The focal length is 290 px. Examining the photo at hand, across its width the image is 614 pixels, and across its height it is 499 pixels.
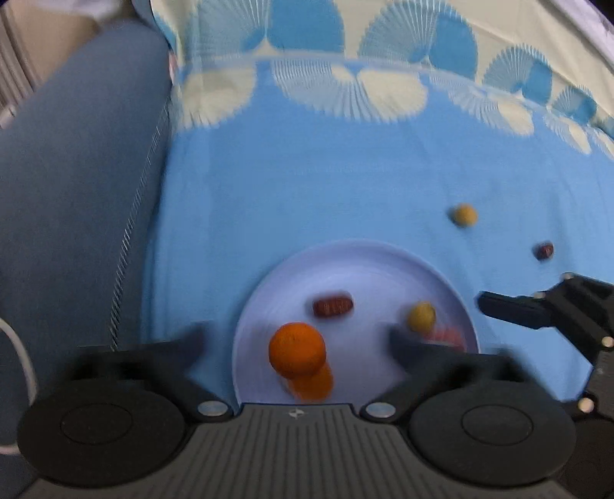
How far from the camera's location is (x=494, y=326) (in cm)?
22.7

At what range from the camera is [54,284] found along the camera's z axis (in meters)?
0.123

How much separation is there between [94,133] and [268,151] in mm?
209

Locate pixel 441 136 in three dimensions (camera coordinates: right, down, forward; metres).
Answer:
(0.215, -0.181, 0.365)

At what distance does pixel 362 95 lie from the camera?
0.403 metres

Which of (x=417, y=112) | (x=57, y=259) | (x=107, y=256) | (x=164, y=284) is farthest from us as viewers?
(x=417, y=112)

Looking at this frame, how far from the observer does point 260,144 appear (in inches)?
13.54

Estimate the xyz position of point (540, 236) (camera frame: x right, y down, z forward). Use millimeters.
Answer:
(328, -26, 283)

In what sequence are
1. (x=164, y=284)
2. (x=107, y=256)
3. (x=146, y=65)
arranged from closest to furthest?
(x=107, y=256), (x=164, y=284), (x=146, y=65)

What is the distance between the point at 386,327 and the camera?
22.8cm

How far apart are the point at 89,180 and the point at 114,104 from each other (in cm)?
10.2

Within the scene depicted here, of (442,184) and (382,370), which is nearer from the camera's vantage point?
(382,370)

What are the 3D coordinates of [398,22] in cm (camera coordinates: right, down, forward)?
(17.9, -42.0, 36.0)

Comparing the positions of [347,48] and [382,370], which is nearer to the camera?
[382,370]

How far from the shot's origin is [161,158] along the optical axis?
12.01 inches

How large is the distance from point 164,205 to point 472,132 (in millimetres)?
471

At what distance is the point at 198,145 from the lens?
337 mm

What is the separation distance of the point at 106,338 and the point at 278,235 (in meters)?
0.181

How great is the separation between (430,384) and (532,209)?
15.65 inches

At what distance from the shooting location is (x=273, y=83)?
0.409 meters

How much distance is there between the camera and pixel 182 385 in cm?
6.8

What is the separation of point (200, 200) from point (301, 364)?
0.655 ft

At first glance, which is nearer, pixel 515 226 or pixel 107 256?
pixel 107 256
